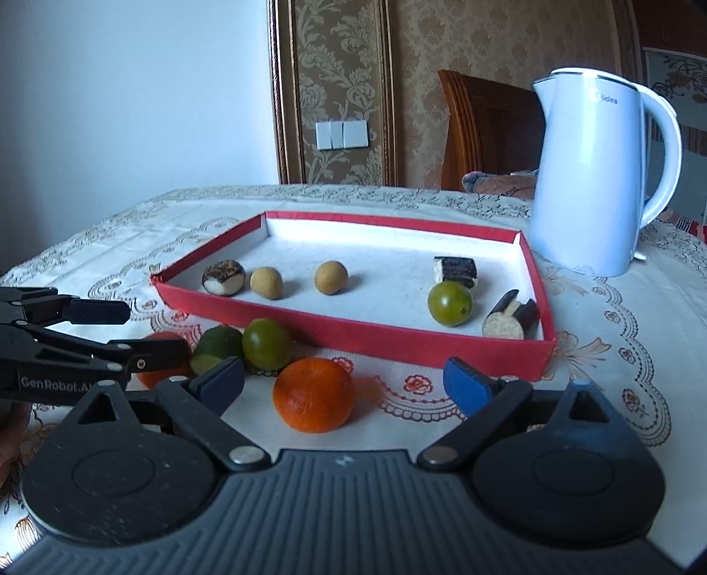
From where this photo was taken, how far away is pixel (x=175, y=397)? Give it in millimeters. 75
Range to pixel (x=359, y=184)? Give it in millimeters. 1094
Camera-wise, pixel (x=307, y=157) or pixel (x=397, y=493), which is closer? pixel (x=397, y=493)
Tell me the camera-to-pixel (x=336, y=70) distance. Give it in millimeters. 899
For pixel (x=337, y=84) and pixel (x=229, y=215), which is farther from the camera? pixel (x=337, y=84)
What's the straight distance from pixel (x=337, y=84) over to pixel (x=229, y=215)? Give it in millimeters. 657
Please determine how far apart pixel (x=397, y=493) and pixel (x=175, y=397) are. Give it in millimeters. 60
